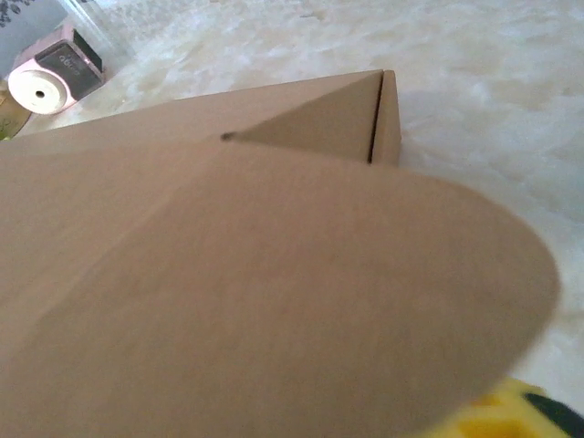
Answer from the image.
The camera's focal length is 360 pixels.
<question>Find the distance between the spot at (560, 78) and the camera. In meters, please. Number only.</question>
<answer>0.204</answer>
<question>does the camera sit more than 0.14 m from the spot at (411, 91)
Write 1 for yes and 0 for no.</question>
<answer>1</answer>
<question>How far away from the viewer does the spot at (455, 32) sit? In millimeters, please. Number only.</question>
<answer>254</answer>
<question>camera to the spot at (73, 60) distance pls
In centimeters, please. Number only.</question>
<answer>38.2</answer>
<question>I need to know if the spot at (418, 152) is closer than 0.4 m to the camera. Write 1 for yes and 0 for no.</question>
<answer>1</answer>
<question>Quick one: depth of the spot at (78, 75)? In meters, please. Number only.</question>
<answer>0.393</answer>
